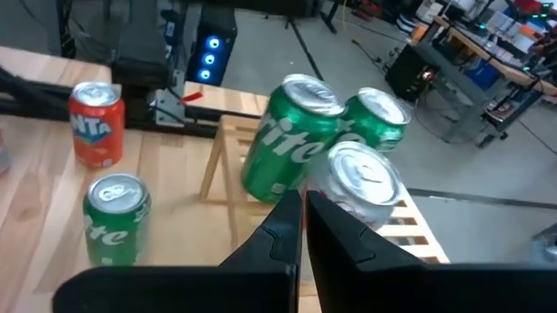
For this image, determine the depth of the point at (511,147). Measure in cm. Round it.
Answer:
348 centimeters
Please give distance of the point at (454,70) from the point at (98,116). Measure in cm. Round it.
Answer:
349 centimeters
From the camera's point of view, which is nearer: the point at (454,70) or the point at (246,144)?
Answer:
the point at (246,144)
